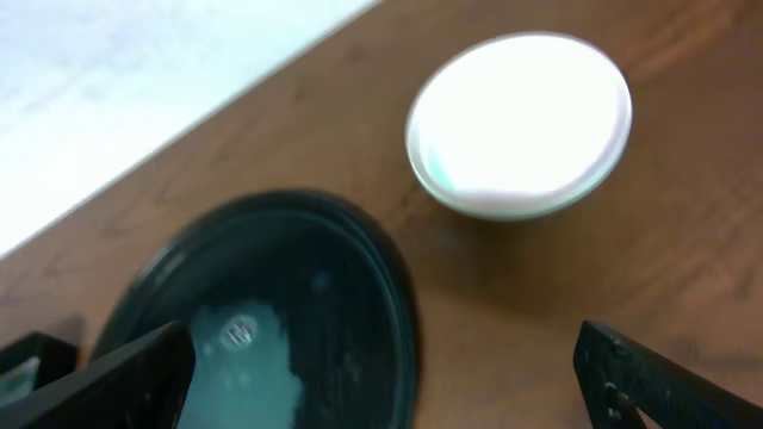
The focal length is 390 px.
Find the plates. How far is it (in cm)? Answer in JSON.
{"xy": [519, 125], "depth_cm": 35.0}
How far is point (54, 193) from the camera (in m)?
0.560
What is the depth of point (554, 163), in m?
0.320
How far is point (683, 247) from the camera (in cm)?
26.2
